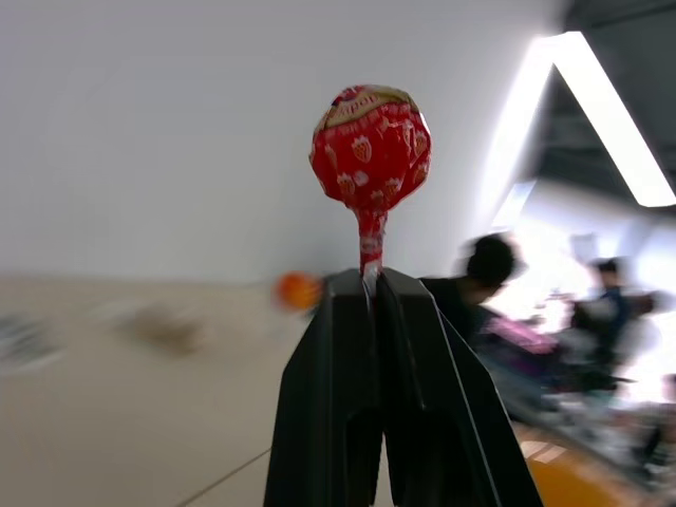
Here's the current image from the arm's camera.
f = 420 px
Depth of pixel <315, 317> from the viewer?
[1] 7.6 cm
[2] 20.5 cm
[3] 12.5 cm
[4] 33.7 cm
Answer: [1] 7.6 cm
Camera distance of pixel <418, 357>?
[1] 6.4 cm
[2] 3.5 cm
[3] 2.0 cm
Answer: [1] 6.4 cm
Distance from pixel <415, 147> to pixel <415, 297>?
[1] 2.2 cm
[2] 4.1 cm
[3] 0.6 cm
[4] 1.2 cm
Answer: [2] 4.1 cm
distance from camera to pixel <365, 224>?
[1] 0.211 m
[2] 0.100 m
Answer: [2] 0.100 m
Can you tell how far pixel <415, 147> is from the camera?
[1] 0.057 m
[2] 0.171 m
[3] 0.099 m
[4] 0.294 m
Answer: [3] 0.099 m
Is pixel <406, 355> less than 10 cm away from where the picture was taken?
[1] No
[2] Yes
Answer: [2] Yes
